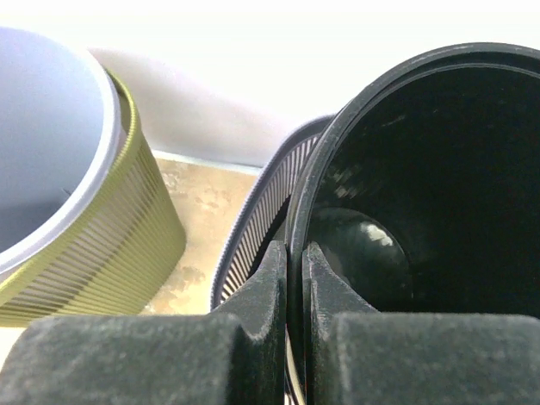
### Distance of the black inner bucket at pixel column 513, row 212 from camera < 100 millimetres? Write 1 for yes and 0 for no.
0

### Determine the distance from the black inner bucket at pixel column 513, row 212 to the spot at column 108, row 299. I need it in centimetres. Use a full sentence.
The segment joining the black inner bucket at pixel column 513, row 212 and the spot at column 108, row 299 has a length of 40.2 centimetres.

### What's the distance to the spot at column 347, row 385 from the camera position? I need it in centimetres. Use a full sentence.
The camera is separated from the spot at column 347, row 385 by 3.2 centimetres.

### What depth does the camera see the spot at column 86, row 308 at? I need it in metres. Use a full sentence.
The spot at column 86, row 308 lies at roughly 0.397 metres from the camera.

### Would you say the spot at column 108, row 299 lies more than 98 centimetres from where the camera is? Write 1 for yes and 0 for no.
0

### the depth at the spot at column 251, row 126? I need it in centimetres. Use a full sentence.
Looking through the camera, the spot at column 251, row 126 is about 56.4 centimetres away.

